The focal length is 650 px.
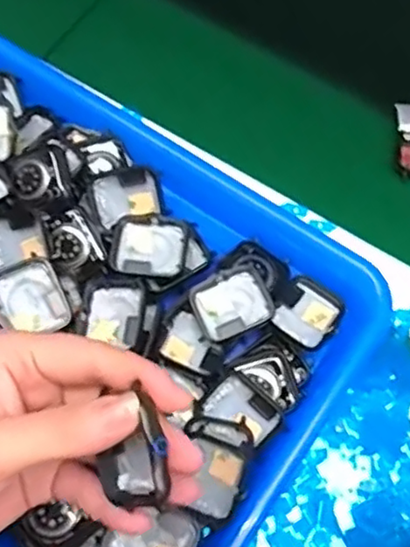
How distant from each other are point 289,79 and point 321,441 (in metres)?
0.300

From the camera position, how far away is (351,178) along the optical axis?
519 millimetres

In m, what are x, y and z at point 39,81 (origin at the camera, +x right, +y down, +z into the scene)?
(-0.107, -0.124, 0.432)

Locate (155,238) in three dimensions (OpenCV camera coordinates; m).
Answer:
(-0.029, -0.020, 0.383)

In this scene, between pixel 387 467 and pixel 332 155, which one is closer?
pixel 387 467

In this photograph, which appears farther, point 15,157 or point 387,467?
point 15,157

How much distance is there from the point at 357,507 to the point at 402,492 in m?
0.027

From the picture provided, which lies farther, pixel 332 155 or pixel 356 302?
pixel 332 155

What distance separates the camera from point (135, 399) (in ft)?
0.781

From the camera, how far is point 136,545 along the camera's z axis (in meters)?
0.320

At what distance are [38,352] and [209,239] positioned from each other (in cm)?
16.3

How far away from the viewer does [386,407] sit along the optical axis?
364mm

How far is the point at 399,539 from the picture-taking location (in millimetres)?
339

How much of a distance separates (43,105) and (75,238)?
0.344 feet

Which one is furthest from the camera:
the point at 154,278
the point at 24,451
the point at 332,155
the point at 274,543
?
the point at 332,155

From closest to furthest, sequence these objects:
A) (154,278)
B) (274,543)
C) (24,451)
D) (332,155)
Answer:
(24,451) < (274,543) < (154,278) < (332,155)

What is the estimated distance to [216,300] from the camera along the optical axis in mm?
370

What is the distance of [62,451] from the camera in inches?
9.29

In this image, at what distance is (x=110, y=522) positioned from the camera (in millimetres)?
259

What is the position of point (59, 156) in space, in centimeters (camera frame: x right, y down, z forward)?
(-8.3, -6.7, 38.1)

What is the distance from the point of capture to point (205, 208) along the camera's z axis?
399mm

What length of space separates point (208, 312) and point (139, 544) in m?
0.129
